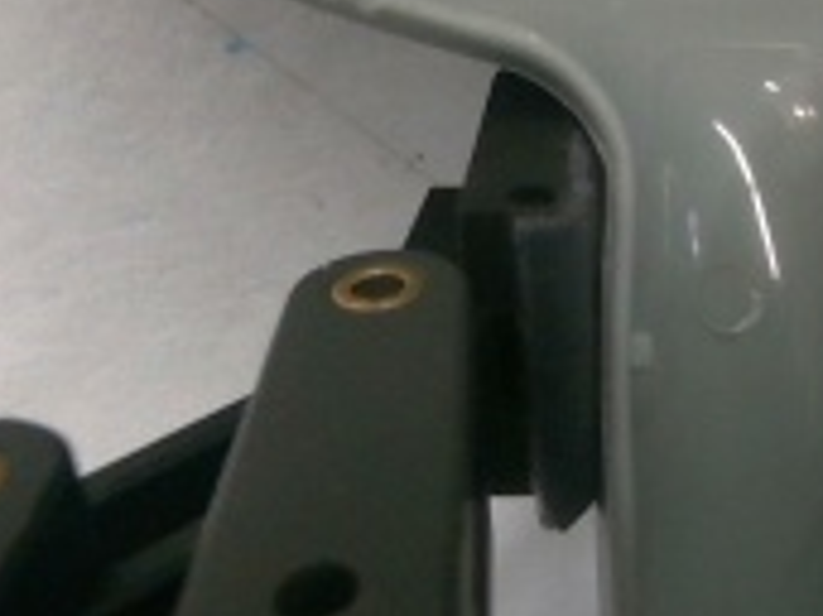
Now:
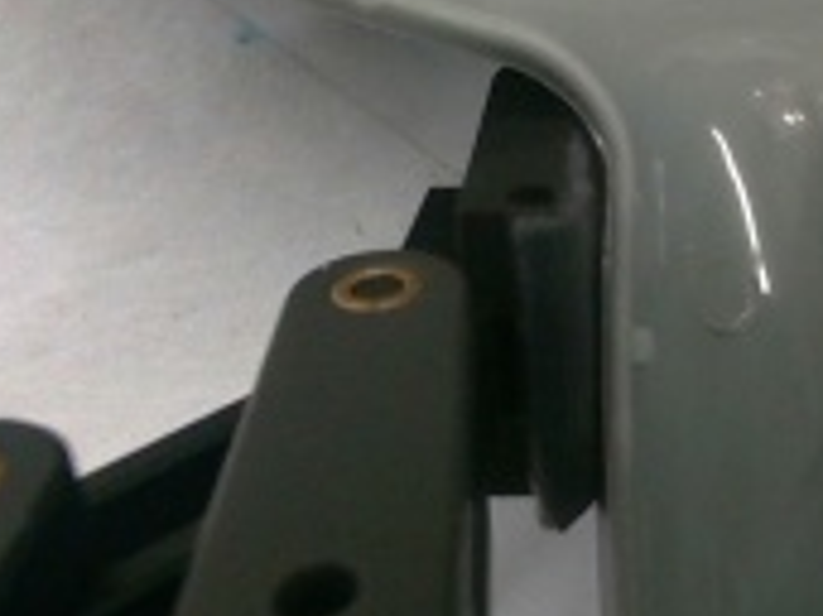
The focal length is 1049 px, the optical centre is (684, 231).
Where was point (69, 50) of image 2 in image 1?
[93, 56]
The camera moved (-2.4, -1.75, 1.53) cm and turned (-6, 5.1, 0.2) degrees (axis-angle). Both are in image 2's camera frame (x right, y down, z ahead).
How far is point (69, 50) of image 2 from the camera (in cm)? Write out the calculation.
Same point in image 1: (93, 56)
Lens distortion: small
Without the rotation = (93, 56) rotated by (6, -5.1, -0.2) degrees = (-54, -71)
Shift in x = -54 - 69 = -123 px
Pixels from centre = -54 - 684 = -738 px
Depth = (focal length × move right - pixels from centre × move ahead) / shift = (1049 × (-2.4) - (-738) × 1.53) / (-123) = (-2517.6 - (-1129.14)) / (-123) = -1388.46 / (-123) = 11.3 cm
